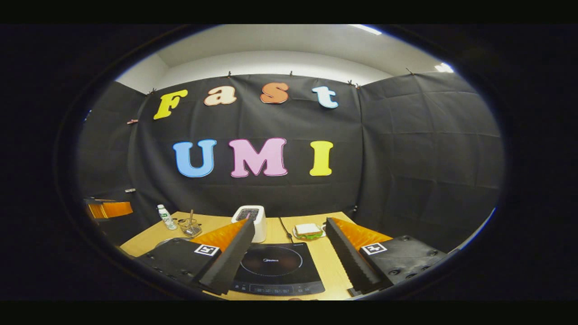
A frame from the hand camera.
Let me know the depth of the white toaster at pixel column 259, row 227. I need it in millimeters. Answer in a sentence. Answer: Relative to the camera, the white toaster at pixel column 259, row 227 sits at a depth of 494 millimeters.
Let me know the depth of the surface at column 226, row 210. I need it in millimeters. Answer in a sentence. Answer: Relative to the camera, the surface at column 226, row 210 sits at a depth of 774 millimeters.
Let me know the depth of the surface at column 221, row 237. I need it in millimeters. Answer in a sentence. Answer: Relative to the camera, the surface at column 221, row 237 sits at a depth of 92 millimeters.
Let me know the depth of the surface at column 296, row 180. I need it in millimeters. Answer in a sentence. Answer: Relative to the camera, the surface at column 296, row 180 sits at a depth of 828 millimeters.
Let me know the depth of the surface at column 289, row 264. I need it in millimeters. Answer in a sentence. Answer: Relative to the camera, the surface at column 289, row 264 sits at a depth of 343 millimeters.
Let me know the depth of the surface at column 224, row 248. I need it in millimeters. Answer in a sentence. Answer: Relative to the camera, the surface at column 224, row 248 sits at a depth of 75 millimeters.
